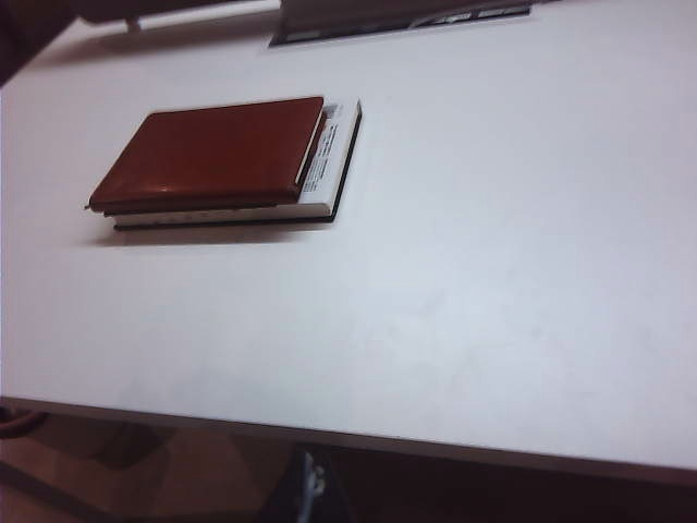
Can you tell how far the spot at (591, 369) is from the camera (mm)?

approx. 318 mm

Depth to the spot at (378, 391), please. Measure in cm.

approx. 34.1 cm

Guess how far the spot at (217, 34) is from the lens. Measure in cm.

approx. 81.8 cm

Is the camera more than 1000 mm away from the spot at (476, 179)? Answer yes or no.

no

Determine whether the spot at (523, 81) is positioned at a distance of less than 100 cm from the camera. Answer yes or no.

yes

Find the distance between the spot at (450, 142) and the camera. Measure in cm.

approx. 50.2 cm

